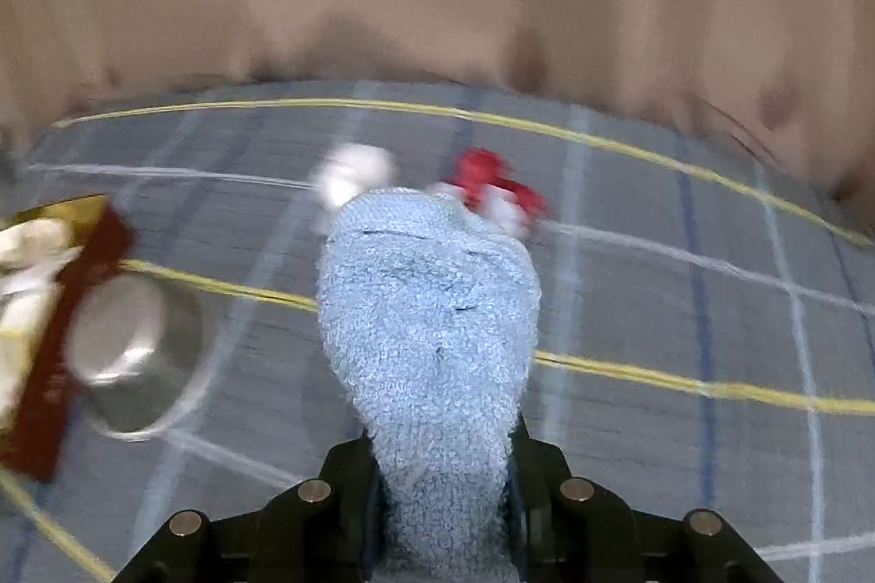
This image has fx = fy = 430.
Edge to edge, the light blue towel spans 4.5 centimeters.
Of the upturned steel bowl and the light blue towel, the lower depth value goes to the light blue towel.
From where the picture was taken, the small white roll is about 29.3 centimeters away.
